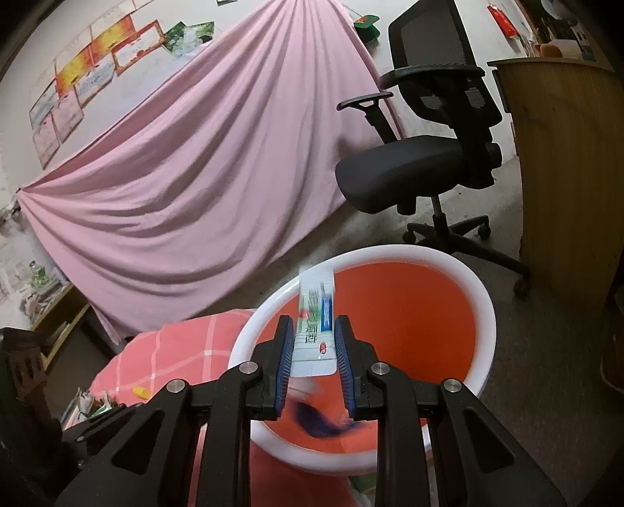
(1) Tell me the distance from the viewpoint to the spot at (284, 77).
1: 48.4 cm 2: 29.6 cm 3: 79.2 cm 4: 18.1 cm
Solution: 3: 79.2 cm
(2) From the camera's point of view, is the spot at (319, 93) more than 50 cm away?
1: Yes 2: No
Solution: 1: Yes
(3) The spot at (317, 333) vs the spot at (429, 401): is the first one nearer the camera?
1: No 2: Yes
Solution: 1: No
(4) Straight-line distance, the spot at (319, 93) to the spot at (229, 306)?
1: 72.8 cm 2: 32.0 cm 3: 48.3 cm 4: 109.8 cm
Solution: 4: 109.8 cm
